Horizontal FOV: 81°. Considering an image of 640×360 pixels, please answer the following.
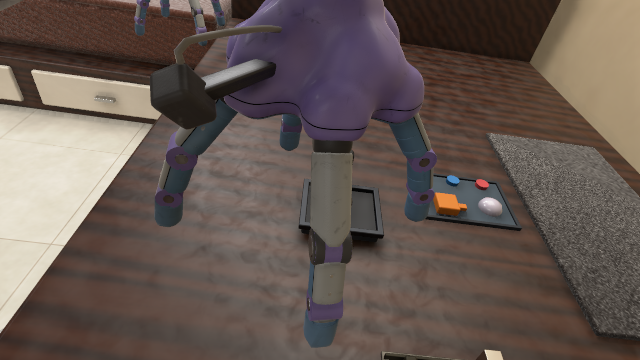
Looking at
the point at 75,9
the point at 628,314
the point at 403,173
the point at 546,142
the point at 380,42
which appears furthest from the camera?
the point at 75,9

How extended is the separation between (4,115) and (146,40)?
898 mm

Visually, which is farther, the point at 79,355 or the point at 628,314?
the point at 628,314

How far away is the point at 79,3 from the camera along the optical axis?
6.134ft

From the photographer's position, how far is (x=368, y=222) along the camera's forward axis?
0.588 meters

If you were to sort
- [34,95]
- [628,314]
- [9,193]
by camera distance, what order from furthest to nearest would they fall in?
1. [34,95]
2. [9,193]
3. [628,314]

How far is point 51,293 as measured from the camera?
17.71 inches

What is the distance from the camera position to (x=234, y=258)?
0.524 metres

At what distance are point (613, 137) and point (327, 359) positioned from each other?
40.75 inches

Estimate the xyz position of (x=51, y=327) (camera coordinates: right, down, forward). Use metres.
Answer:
(-0.302, 0.166, 0.420)

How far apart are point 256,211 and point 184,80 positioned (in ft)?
1.507

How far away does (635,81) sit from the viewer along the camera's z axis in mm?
970

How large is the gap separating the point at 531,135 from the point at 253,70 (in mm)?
923

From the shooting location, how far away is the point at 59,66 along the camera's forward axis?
6.375 feet

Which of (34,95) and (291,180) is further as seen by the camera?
(34,95)

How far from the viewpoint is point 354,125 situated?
19.7 centimetres

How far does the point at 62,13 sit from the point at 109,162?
0.798 metres

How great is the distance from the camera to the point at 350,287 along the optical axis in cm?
51.3

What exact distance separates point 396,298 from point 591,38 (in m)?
1.137

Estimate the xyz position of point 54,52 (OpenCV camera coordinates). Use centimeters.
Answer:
(-144.5, -69.4, 202.9)

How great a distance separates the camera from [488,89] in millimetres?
1106

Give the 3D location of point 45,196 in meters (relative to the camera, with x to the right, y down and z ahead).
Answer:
(-1.203, 0.072, 1.635)
